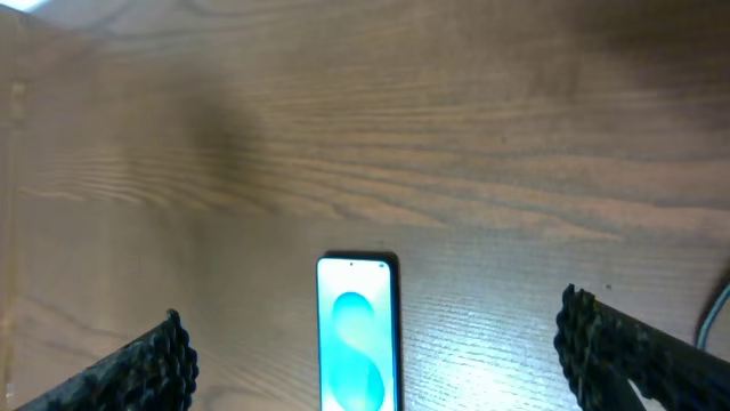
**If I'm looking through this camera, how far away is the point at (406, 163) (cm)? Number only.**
29.0

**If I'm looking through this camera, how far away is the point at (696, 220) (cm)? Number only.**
20.1

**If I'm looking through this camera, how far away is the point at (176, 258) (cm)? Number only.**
44.3

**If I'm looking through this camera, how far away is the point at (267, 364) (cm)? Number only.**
36.5

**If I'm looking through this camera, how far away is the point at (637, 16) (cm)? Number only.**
21.6

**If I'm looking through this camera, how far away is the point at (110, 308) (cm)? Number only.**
52.3

